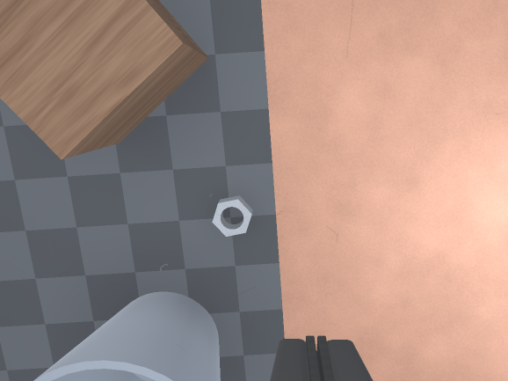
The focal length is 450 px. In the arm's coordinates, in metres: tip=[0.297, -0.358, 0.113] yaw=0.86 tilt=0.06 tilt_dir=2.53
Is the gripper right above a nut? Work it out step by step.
Nut: at (229, 227)
Where the gripper would land: (294, 218)
Offset right in the picture ≈ -0.030 m
Offset up in the picture ≈ -0.003 m
Picture right, in the arm's axes = (cos(yaw), sin(yaw)) = (cos(0.86), sin(0.86)) = (0.652, 0.758)
Picture up, in the arm's axes = (-sin(yaw), cos(yaw)) = (-0.758, 0.652)
Move = offset right × picture right + offset up × picture up = -0.030 × (0.652, 0.758) + (-0.003) × (-0.758, 0.652) = (-0.017, -0.025) m
New position = tip + move = (0.297, -0.358) + (-0.017, -0.025) = (0.280, -0.383) m
Length of the move = √((-0.017)² + (-0.025)²) = 0.030 m
Lined up (within 0.02 m)? 0.030 ≥ 0.02, so no
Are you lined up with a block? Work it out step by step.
Block: at (90, 67)
Where the gripper would land: (294, 218)
Offset right in the picture ≈ -0.068 m
Offset up in the picture ≈ 0.063 m
Picture right, in the arm's axes = (cos(yaw), sin(yaw)) = (cos(0.86), sin(0.86)) = (0.652, 0.758)
Picture up, in the arm's axes = (-sin(yaw), cos(yaw)) = (-0.758, 0.652)
Move = offset right × picture right + offset up × picture up = -0.068 × (0.652, 0.758) + 0.063 × (-0.758, 0.652) = (-0.092, -0.010) m
New position = tip + move = (0.297, -0.358) + (-0.092, -0.010) = (0.205, -0.368) m
Length of the move = √((-0.092)² + (-0.010)²) = 0.093 m
Lined up (within 0.02 m)? 0.093 ≥ 0.02, so no
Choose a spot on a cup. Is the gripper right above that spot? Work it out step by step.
Cup: at (141, 346)
Where the gripper would land: (294, 218)
Offset right in the picture ≈ -0.054 m
Offset up in the picture ≈ -0.031 m
Picture right, in the arm's axes = (cos(yaw), sin(yaw)) = (cos(0.86), sin(0.86)) = (0.652, 0.758)
Picture up, in the arm's axes = (-sin(yaw), cos(yaw)) = (-0.758, 0.652)
Move = offset right × picture right + offset up × picture up = -0.054 × (0.652, 0.758) + (-0.031) × (-0.758, 0.652) = (-0.012, -0.061) m
New position = tip + move = (0.297, -0.358) + (-0.012, -0.061) = (0.285, -0.419) m
Length of the move = √((-0.012)² + (-0.061)²) = 0.062 m
Lined up (within 0.02 m)? 0.062 ≥ 0.02, so no
